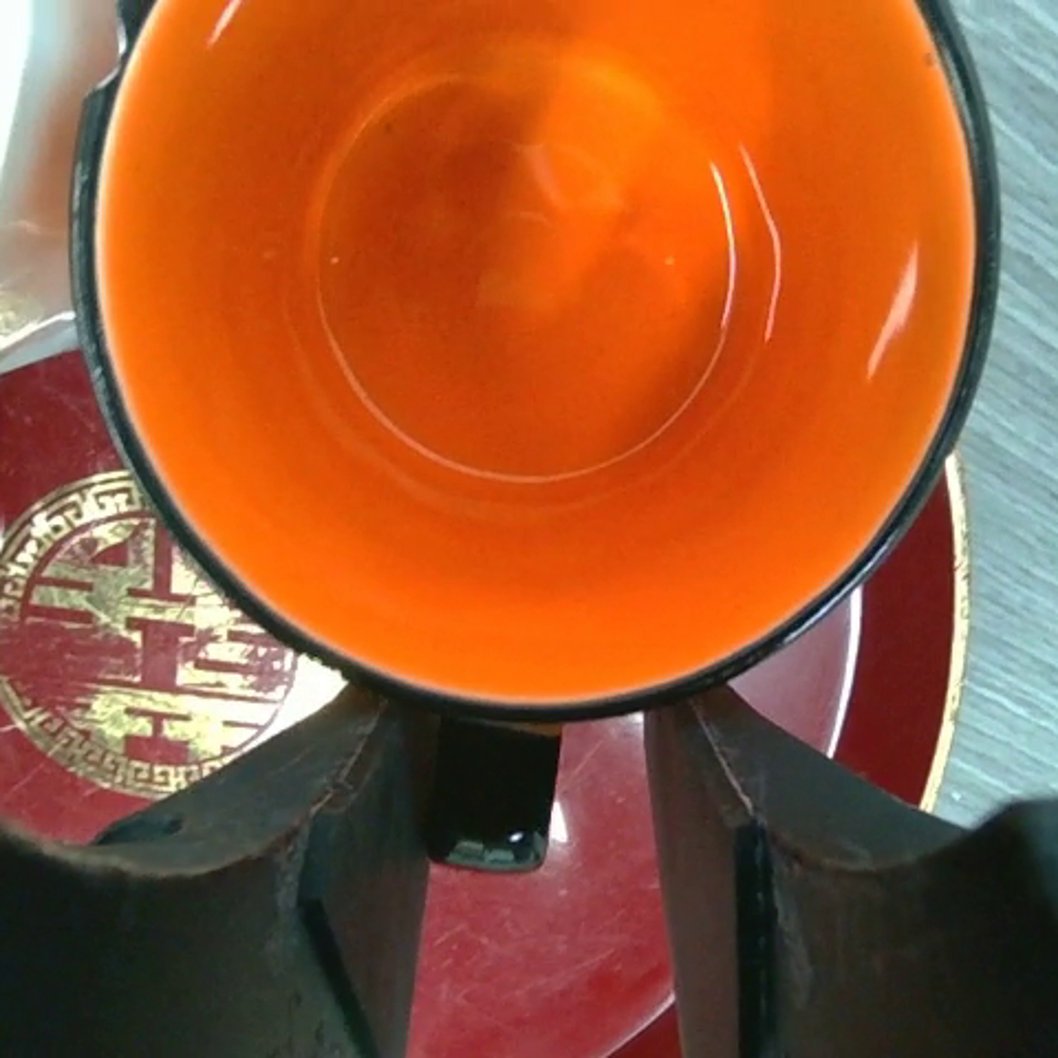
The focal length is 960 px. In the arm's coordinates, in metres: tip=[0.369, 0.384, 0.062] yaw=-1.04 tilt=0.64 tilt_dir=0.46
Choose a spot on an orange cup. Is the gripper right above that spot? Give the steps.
Orange cup: pixel (536, 263)
Going straight down, the gripper lands at: (542, 656)
Error right in the picture ≈ -0.001 m
Error up in the picture ≈ 0.059 m
Picture right, in the arm's axes = (cos(yaw), sin(yaw)) = (cos(-1.04), sin(-1.04)) = (0.506, -0.862)
Picture up, in the arm's axes = (-sin(yaw), cos(yaw)) = (0.862, 0.506)
Move = error right · picture right + error up · picture up = -0.001 · (0.506, -0.862) + 0.059 · (0.862, 0.506) = (0.050, 0.031) m
New position = tip + move = (0.369, 0.384) + (0.050, 0.031) = (0.419, 0.415) m
Length of the move = √(0.050² + 0.031²) = 0.059 m
Lined up (within 0.02 m)? 0.059 ≥ 0.02, so no
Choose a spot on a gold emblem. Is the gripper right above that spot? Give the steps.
Gold emblem: pixel (142, 677)
Going straight down, the gripper lands at: (542, 656)
Error right in the picture ≈ -0.078 m
Error up in the picture ≈ -0.019 m
Picture right, in the arm's axes = (cos(yaw), sin(yaw)) = (cos(-1.04), sin(-1.04)) = (0.506, -0.862)
Picture up, in the arm's axes = (-sin(yaw), cos(yaw)) = (0.862, 0.506)
Move = error right · picture right + error up · picture up = -0.078 · (0.506, -0.862) + (-0.019) · (0.862, 0.506) = (-0.056, 0.058) m
New position = tip + move = (0.369, 0.384) + (-0.056, 0.058) = (0.313, 0.442) m
Length of the move = √((-0.056)² + 0.058²) = 0.081 m
Lined up (within 0.02 m)? 0.081 ≥ 0.02, so no
